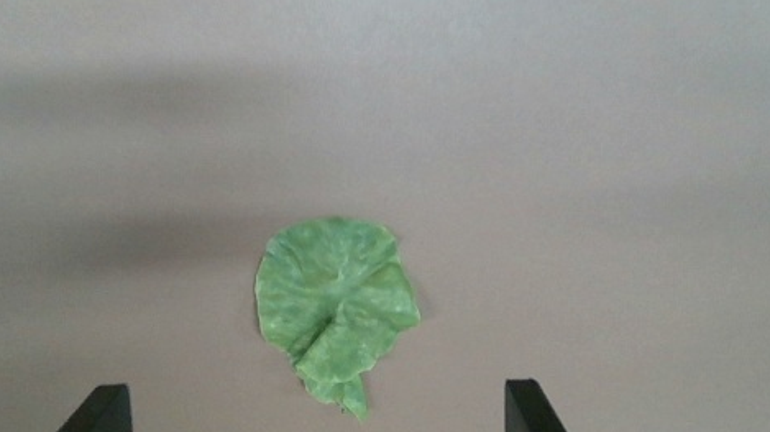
The distance separating the wrinkly green lettuce leaf from the fingertips is 25.6 centimeters.
